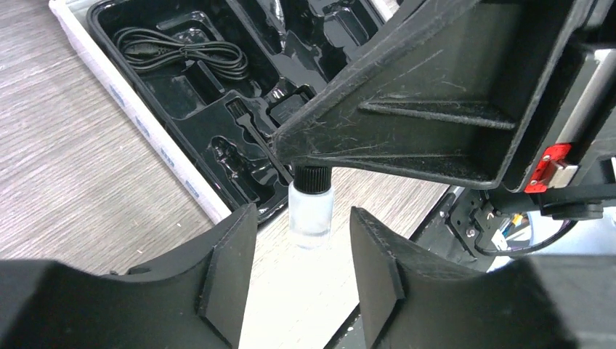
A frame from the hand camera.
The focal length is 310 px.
> What's the length of the vector from pixel [144, 102] to pixel [404, 286]? Report lengths in millimeters. Number only.
214
> I'd like the distance from the camera to pixel [155, 81]. Report lengths in millimeters. Number only.
265
> What's the camera's distance to pixel [111, 227]? Report lengths in millimeters. Number only.
239
> Report the depth value at pixel [381, 83]. Report lengths in millimeters. Number only.
104
> Find the depth of pixel [404, 286]. Report lengths in millimeters. Number only.
67
> What's the z-distance of pixel [144, 102] from the camera? Report lengths in millimeters. Number only.
216
